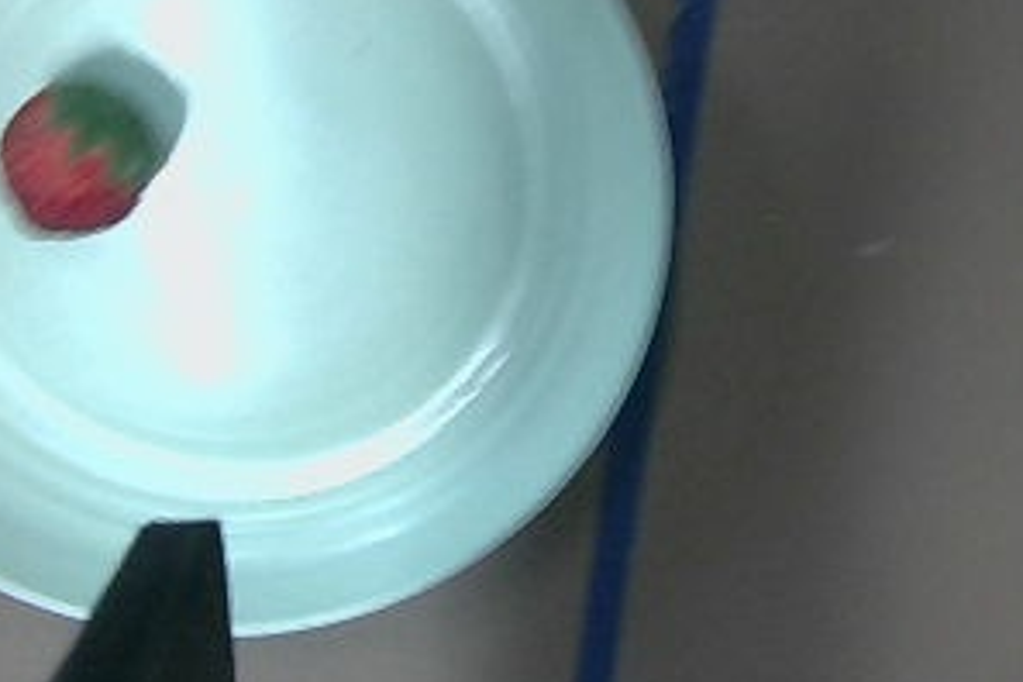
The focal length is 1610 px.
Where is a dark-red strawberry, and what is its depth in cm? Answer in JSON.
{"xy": [77, 153], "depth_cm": 33.0}
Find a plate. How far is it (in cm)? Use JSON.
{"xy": [353, 339], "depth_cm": 37.2}
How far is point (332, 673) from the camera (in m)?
0.410
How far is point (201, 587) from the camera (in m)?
0.134
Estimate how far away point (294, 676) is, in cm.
41.0
